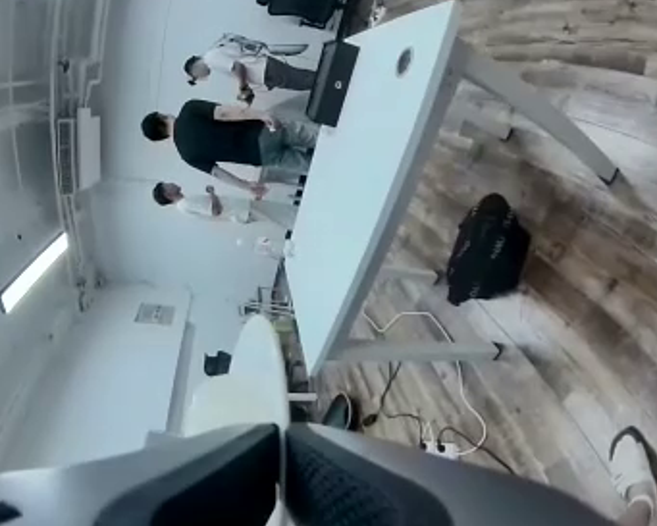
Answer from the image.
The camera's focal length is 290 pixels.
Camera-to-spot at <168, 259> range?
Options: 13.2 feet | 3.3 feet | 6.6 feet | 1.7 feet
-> 13.2 feet
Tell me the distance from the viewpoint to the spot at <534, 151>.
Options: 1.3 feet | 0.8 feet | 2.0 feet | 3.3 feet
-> 3.3 feet
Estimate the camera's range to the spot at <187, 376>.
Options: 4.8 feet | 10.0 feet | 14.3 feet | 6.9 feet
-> 10.0 feet
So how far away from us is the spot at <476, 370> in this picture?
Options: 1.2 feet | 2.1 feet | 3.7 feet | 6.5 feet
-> 3.7 feet
